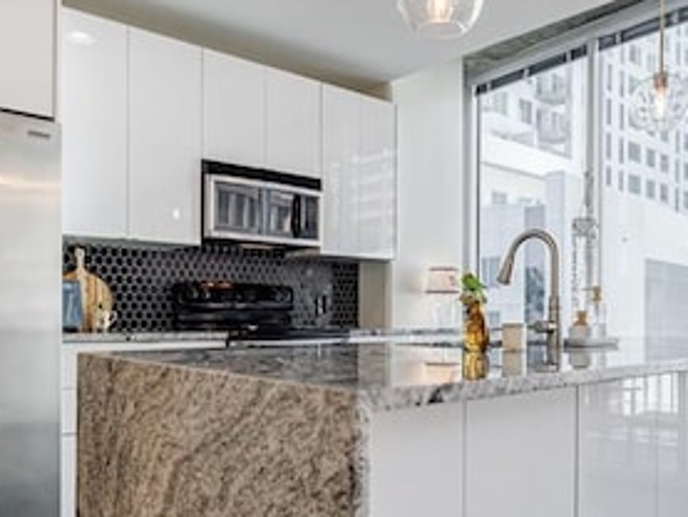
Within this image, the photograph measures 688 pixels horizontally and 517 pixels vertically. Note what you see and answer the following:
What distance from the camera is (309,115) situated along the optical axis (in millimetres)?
4551

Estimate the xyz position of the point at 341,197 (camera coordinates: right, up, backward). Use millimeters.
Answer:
(-3, 391, -4723)

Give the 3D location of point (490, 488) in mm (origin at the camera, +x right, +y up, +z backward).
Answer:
(314, -490, -1440)

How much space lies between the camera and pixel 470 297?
184cm

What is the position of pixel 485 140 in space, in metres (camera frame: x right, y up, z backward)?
(1.18, 0.95, -5.79)

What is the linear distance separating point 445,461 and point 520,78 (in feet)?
15.6

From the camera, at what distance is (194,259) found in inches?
172

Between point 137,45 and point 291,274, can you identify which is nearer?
point 137,45

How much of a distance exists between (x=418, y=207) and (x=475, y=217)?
2.39 feet

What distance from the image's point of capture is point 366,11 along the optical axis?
3.93m

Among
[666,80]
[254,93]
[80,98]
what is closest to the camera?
[666,80]

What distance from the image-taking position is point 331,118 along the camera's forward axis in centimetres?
469

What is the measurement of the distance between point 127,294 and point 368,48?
2105 mm

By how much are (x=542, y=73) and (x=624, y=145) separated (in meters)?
0.92

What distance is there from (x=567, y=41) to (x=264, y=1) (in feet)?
7.84

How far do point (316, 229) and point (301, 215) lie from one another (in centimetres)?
15

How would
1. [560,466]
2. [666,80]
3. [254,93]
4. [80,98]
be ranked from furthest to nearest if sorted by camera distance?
[254,93] → [80,98] → [666,80] → [560,466]

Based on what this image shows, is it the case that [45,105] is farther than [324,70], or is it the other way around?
[324,70]

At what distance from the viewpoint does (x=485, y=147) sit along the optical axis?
5780mm

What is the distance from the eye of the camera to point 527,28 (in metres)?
4.00

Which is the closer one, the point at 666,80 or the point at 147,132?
the point at 666,80

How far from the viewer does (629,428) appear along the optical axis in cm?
185

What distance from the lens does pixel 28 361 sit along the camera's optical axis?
9.75ft
